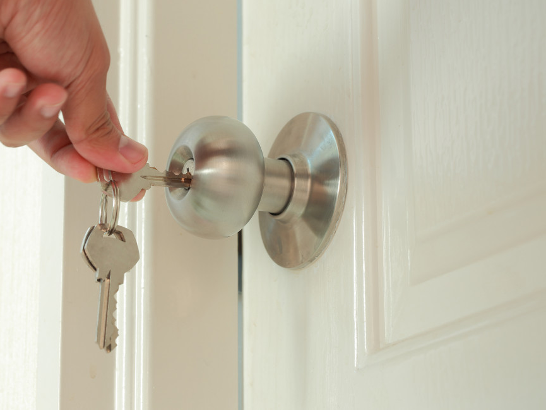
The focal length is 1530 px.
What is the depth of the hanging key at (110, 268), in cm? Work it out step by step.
Opposite edges: (115, 186), (106, 351)
Actual size ≈ 6.5 cm
Size in the image = √((115 - 106)² + (351 - 186)²) = 165 px
Distance = focal length · actual size / size in the image = 1530 · 6.5 / 165 = 60.3 cm
